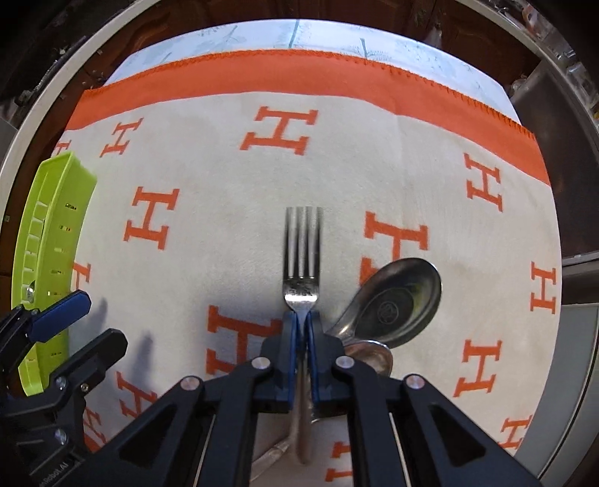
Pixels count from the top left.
[request] Which one is more distant from the lens: the spot at x=457, y=112 or the spot at x=316, y=442?
[reply] the spot at x=457, y=112
[request] How far away from the viewer does the spot at x=399, y=195 sit?
[reply] 139 mm
[request] Using depth, how far is the spot at x=467, y=331 from the spot at x=495, y=294?
[reply] 40 mm
